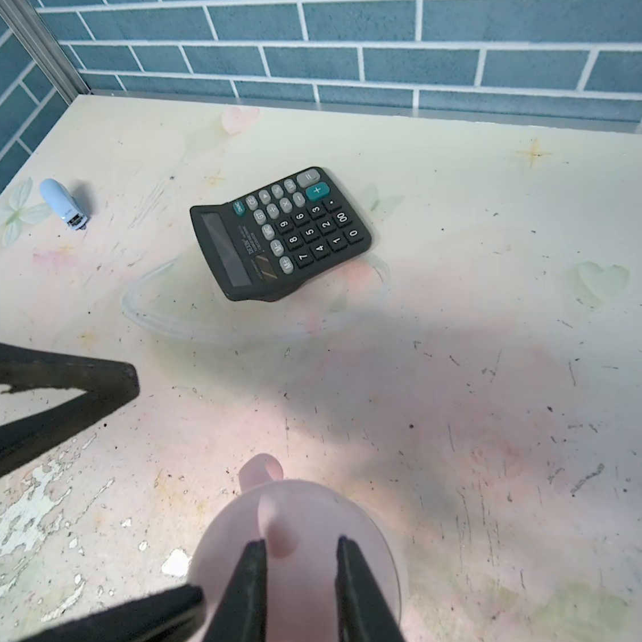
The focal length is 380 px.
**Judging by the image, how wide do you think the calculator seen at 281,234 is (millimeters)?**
About 147 mm across.

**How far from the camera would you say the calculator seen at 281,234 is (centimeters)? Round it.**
About 36 cm.

